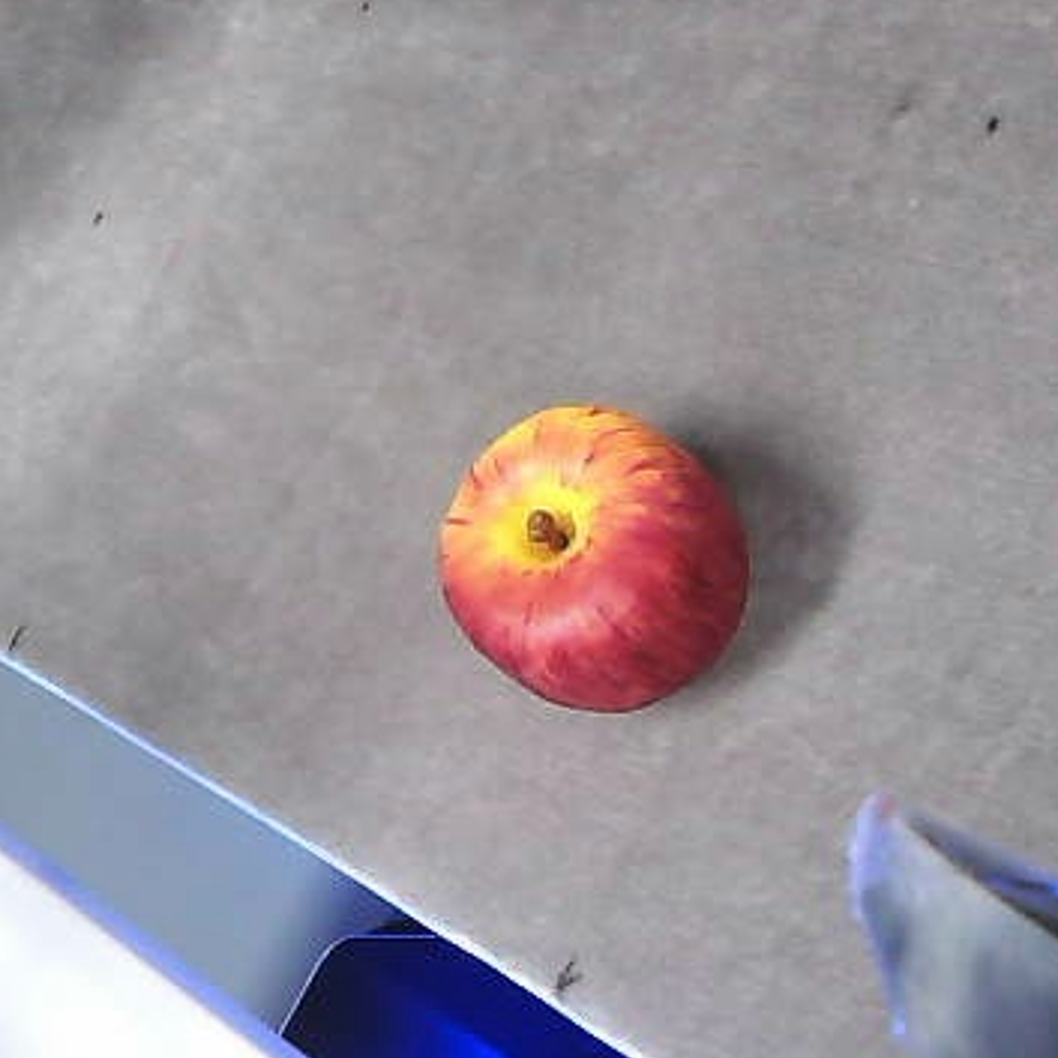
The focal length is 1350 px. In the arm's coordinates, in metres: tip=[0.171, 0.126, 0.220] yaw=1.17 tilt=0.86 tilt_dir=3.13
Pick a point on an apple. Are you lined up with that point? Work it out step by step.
Apple: at (594, 558)
Going straight down, the gripper lands at: (759, 1024)
Error right in the picture: about -0.015 m
Error up in the picture: about 0.092 m
Picture right, in the arm's axes = (cos(yaw), sin(yaw)) = (cos(1.17), sin(1.17)) = (0.390, 0.921)
Picture up, in the arm's axes = (-sin(yaw), cos(yaw)) = (-0.921, 0.390)
Move = error right * picture right + error up * picture up = -0.015 * (0.390, 0.921) + 0.092 * (-0.921, 0.390) = (-0.091, 0.022) m
Goal = tip + move = (0.171, 0.126) + (-0.091, 0.022) = (0.080, 0.148) m
Distance to move = sqrt((-0.091)^2 + 0.022^2) = 0.094 m
Lined up (within 0.02 m)? 0.094 >= 0.02, so no
